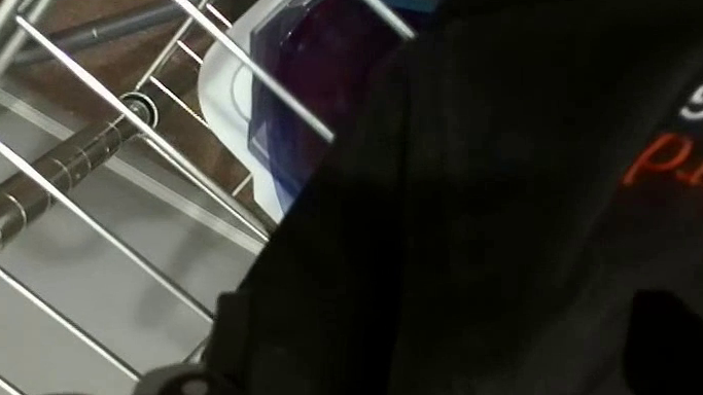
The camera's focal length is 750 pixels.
### The spot at pixel (525,47) — depth?
154 millimeters

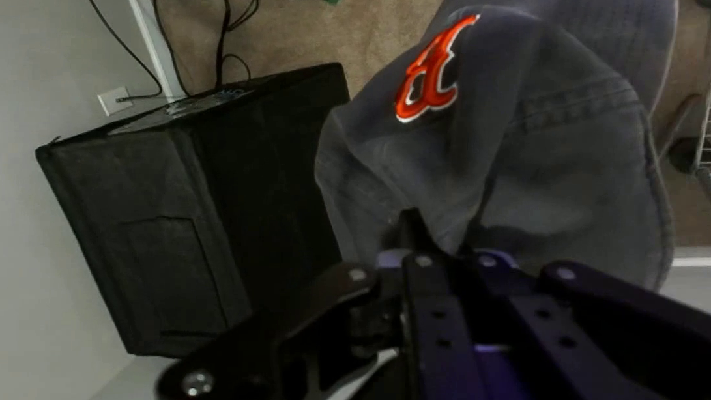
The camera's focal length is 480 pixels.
### The spot at pixel (468,362) — depth?
82 millimeters

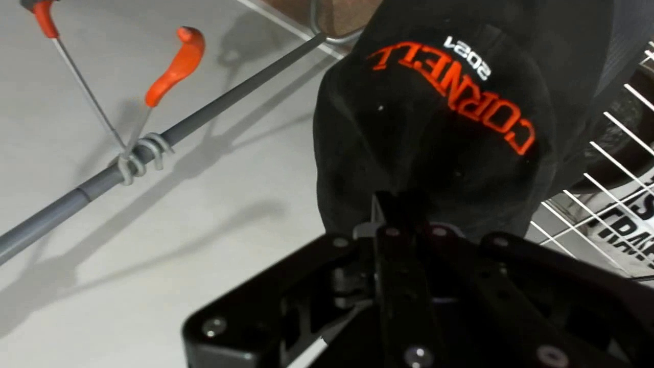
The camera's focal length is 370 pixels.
### The spot at pixel (256,87) — depth?
874 millimeters

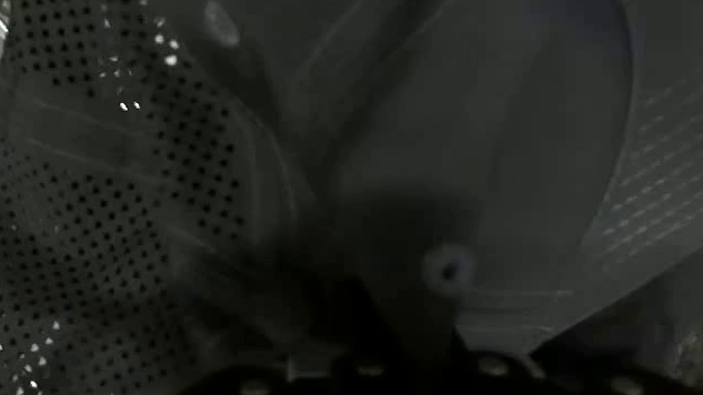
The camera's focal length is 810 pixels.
### The spot at pixel (319,132) — depth?
142 millimeters

